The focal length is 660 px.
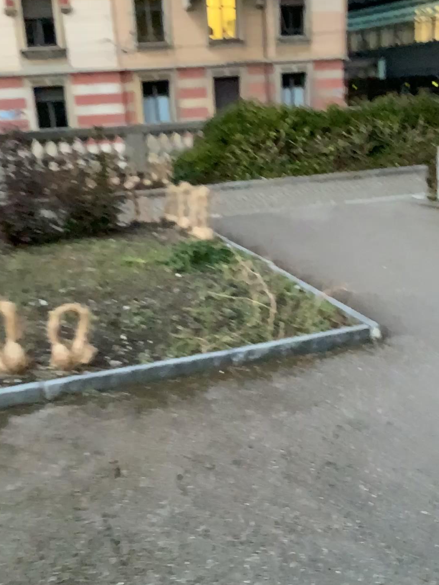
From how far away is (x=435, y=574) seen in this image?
1.96 m

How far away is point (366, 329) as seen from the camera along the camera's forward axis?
363cm

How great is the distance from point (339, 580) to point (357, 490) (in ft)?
1.54

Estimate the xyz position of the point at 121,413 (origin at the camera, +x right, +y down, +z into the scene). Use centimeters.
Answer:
(-46, 57, 312)

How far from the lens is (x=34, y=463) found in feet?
9.03

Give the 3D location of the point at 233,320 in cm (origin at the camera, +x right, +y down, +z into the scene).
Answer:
(9, 17, 407)

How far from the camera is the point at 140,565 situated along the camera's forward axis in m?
2.10

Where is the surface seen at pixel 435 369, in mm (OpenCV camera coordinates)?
(1090, 393, 3305)

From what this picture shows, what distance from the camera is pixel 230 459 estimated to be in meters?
2.66

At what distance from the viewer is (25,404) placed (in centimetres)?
325

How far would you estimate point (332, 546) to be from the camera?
2113 mm

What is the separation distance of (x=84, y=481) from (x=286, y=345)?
1.34 metres

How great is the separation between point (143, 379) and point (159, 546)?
1.33 metres

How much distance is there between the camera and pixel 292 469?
8.41ft

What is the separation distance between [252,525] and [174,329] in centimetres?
185

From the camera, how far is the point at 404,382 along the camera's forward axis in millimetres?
3200
